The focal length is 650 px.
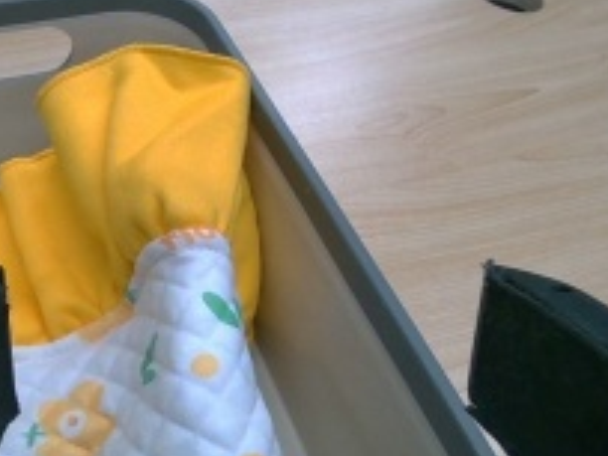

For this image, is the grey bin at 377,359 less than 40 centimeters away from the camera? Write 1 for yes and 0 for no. 1
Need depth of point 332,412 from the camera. 21.8 centimeters
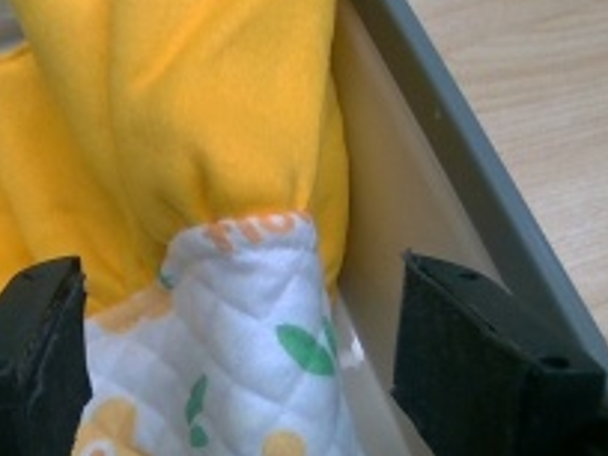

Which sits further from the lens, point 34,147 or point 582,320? point 34,147
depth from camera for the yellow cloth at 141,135 12.0 centimeters
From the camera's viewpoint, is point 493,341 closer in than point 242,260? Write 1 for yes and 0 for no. 1
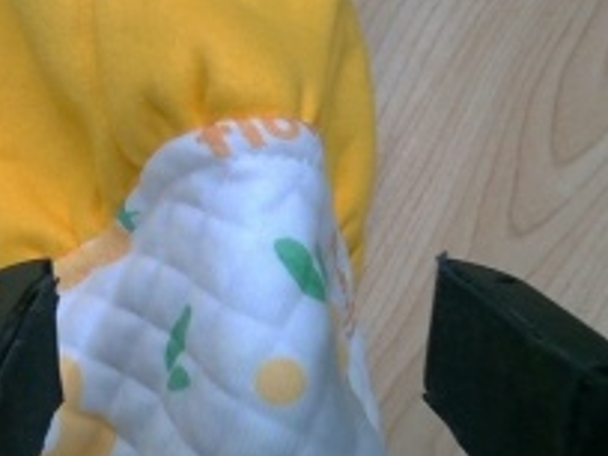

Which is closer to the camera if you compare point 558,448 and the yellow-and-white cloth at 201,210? point 558,448
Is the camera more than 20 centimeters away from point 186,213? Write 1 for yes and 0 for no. 0
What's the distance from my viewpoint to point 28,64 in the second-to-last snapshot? 16.2 centimeters
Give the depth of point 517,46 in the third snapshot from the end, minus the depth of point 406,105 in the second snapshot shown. 33.2 centimeters
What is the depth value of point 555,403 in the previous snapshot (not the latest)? 7.6 centimeters
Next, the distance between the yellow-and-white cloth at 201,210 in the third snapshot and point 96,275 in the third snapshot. 3.3 centimeters
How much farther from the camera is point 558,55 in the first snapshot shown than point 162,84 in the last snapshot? 36.6 centimeters
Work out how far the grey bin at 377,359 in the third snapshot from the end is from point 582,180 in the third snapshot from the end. 24.7 centimeters
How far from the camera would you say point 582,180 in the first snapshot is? 39.2 centimeters
